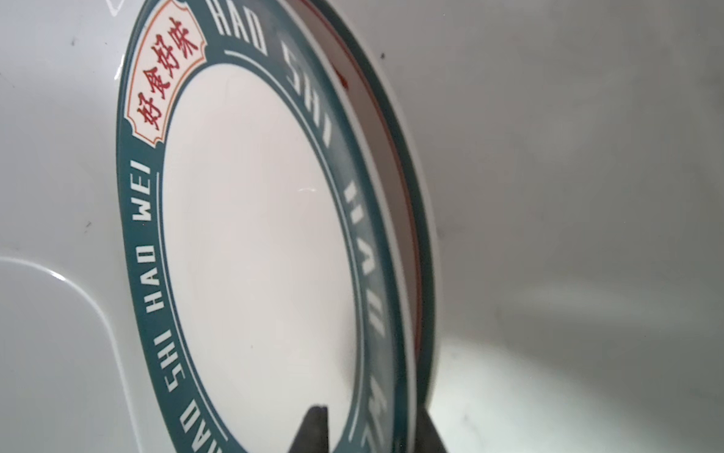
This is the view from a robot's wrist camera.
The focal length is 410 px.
Along the camera's viewing axis, the dark lettered plate @ column 256, row 244 is 141 millimetres out.
Measured from the camera, point column 444, row 7 is 92 millimetres away.
The camera is separated from point column 544, row 397 by 99 millimetres.
